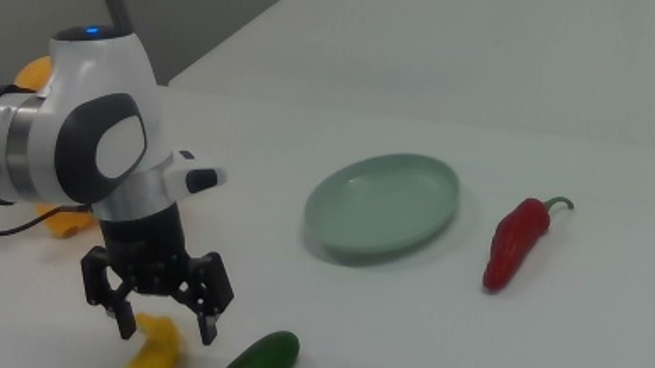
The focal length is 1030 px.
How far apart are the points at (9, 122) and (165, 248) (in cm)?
21.3
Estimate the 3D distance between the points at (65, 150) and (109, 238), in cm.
17.9
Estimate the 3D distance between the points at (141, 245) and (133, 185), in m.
0.068
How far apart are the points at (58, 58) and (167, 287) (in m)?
0.264
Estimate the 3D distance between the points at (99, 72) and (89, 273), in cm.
26.0
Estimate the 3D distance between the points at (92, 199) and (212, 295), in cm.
19.9
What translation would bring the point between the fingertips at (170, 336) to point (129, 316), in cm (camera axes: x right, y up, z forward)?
-4.4, 2.2, 0.2
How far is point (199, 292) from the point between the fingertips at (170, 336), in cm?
6.9
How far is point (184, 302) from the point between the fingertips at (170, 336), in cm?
7.1
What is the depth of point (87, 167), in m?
0.861
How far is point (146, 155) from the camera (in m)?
0.967
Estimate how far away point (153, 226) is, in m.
1.001
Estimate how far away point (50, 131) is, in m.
0.848
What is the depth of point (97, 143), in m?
0.864
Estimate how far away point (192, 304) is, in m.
1.056
